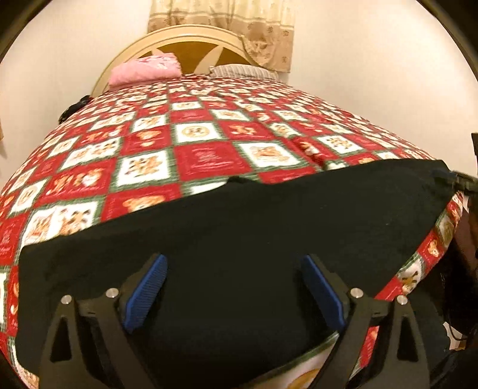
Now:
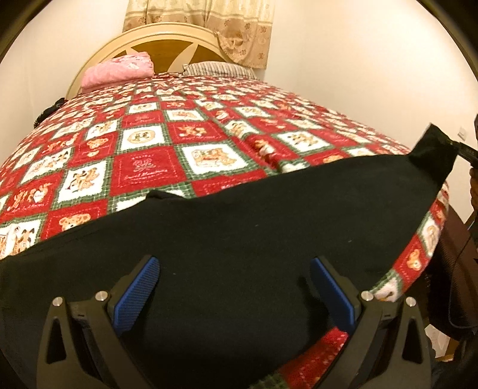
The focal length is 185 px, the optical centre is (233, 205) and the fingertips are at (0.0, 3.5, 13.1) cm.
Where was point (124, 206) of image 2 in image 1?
[200, 190]
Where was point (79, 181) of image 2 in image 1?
[139, 167]
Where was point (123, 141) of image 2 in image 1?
[178, 134]
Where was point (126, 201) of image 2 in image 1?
[201, 186]
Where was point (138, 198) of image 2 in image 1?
[212, 184]
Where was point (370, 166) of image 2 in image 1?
[396, 169]
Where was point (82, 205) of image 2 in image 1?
[149, 188]
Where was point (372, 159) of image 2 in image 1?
[397, 162]
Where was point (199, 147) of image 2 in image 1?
[254, 144]
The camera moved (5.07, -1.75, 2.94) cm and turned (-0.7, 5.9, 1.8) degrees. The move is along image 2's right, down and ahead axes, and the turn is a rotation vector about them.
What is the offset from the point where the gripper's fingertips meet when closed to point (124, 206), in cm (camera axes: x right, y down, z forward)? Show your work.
Match in image 1: (200, 190)
Lens distortion: too large to triangulate
Depth ≈ 15.7 cm
Right of the camera ≈ -10.6 cm
Down from the camera ≈ 0.1 cm
Offset = (right, down, depth) - fingertips = (-10.6, 0.1, 15.7) - (0.0, 3.5, 13.1) = (-10.6, -3.4, 2.6) cm
Between the fingers? no
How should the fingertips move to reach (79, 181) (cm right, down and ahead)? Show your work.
Match in image 1: (139, 167)
Lens distortion: too large to triangulate
Depth ≈ 17.0 cm
Right of the camera ≈ -19.5 cm
Down from the camera ≈ -3.0 cm
Offset = (right, down, depth) - fingertips = (-19.5, -3.0, 17.0) - (0.0, 3.5, 13.1) = (-19.5, -6.5, 3.9) cm
Between the fingers? no
